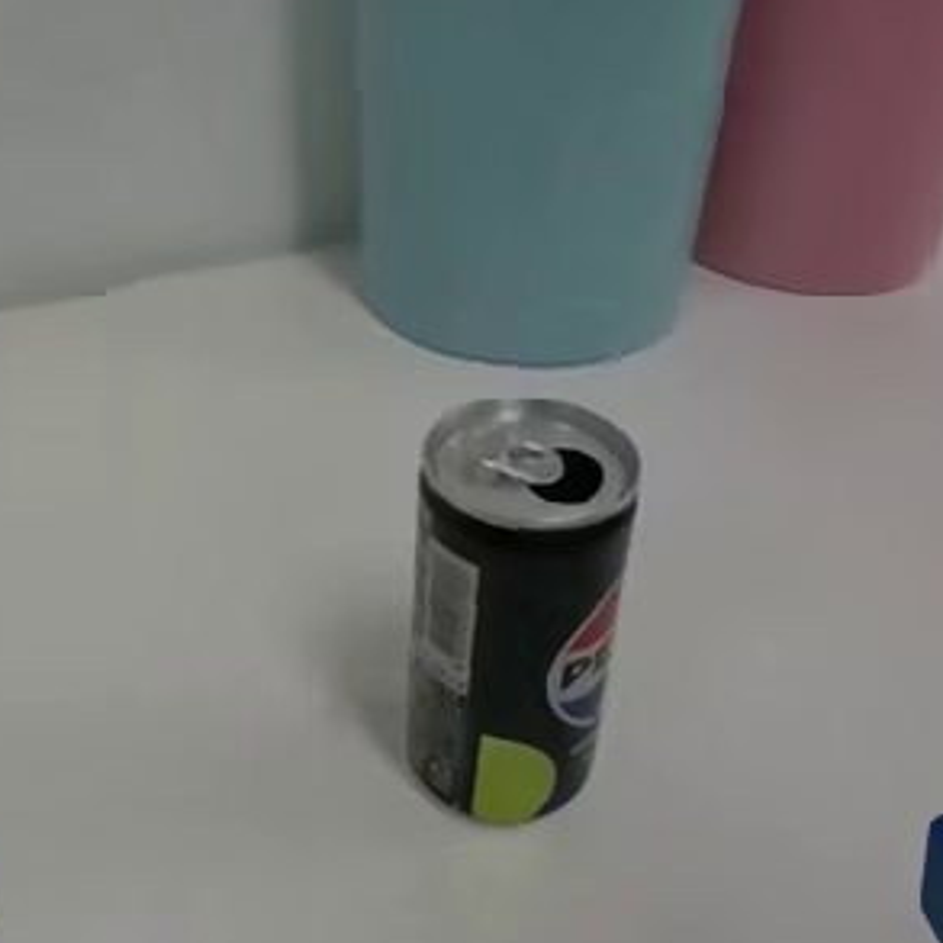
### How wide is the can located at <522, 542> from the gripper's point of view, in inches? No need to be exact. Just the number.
2

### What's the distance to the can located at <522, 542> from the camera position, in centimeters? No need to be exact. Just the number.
28

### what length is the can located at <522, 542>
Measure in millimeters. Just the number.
113

